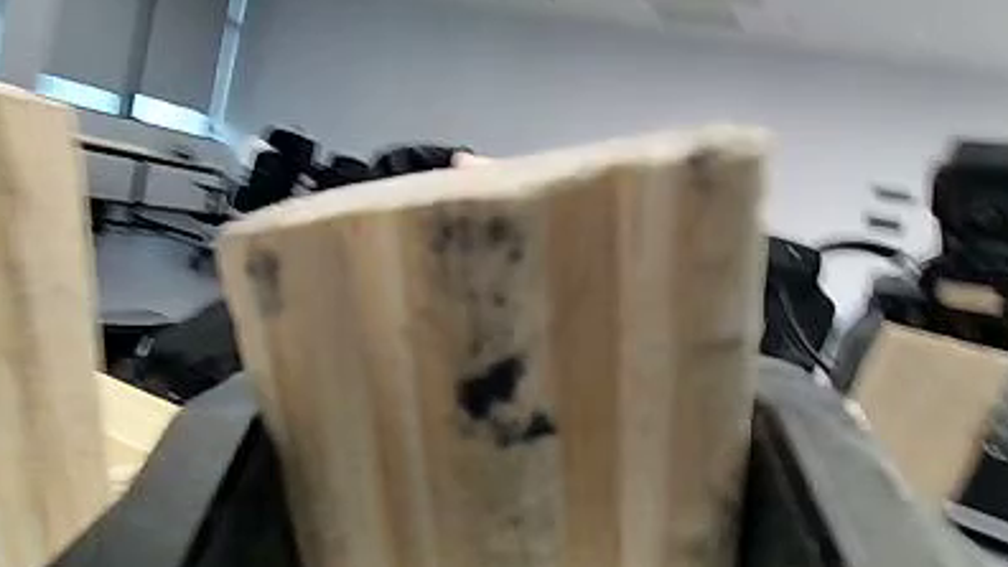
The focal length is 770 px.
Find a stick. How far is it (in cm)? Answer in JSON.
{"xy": [505, 352], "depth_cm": 6.2}
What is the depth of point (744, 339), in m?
0.06
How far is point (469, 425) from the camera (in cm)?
6.5
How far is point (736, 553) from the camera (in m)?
0.07
